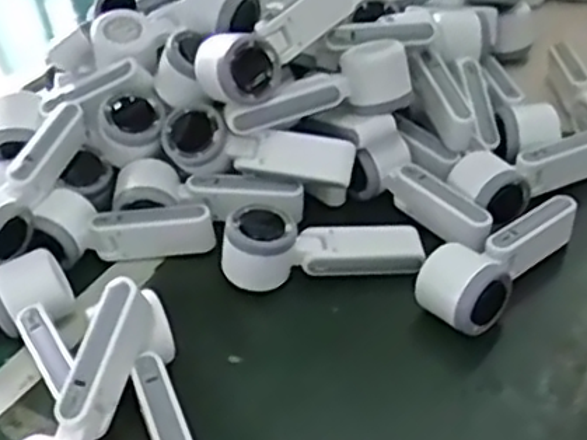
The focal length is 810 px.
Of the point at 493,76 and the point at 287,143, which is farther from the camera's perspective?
the point at 493,76

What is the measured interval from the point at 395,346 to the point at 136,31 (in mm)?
369

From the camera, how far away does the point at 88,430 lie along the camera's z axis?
52.3 cm

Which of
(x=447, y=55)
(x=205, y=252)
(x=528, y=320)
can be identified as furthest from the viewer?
(x=447, y=55)

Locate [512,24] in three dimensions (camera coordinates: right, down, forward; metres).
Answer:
(0.247, -0.220, 0.910)

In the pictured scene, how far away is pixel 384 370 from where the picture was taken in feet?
2.002

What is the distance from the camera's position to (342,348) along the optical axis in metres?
0.633

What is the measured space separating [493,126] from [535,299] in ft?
0.617

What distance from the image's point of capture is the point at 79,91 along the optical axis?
0.739 metres

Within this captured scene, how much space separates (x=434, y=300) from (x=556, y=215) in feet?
0.473

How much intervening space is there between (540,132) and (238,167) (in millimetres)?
296

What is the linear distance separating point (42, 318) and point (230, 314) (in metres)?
0.150

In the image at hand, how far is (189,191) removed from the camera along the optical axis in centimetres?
72.4

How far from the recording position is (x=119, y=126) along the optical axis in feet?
2.357

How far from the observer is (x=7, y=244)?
0.657 m

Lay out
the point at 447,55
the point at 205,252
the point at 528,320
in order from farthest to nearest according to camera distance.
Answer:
the point at 447,55, the point at 205,252, the point at 528,320

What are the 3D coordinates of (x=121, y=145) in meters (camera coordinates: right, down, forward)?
(-0.153, -0.066, 0.724)

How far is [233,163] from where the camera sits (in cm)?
72.6

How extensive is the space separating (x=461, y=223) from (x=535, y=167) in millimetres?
106

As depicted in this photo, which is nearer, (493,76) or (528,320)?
(528,320)

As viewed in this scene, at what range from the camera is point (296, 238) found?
65.6 cm

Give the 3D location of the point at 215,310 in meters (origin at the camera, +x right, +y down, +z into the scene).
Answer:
(-0.065, 0.076, 0.673)

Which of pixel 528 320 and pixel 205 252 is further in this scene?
pixel 205 252
